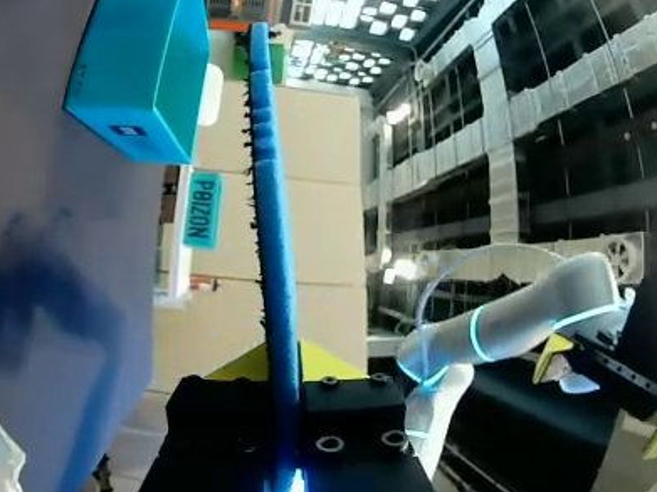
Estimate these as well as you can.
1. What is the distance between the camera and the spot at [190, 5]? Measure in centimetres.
54.1
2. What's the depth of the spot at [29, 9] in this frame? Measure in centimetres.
21.2
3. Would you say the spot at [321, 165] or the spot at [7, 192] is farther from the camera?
spot at [321, 165]
